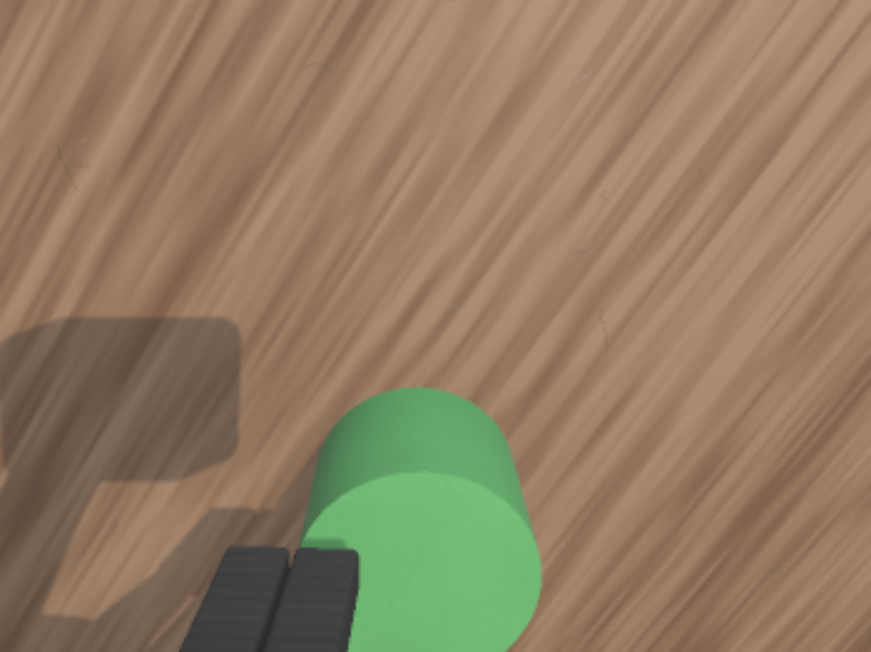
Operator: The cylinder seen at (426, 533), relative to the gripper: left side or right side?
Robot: The answer is right.
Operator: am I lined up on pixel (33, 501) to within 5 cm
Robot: no
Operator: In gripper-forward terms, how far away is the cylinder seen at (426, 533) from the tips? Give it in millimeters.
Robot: 8 mm or so.
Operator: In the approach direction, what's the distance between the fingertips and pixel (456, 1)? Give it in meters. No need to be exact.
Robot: Still 0.04 m.
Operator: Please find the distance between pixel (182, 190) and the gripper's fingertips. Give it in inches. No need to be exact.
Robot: Close to 3 in.
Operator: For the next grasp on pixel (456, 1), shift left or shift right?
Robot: Hmm, right.
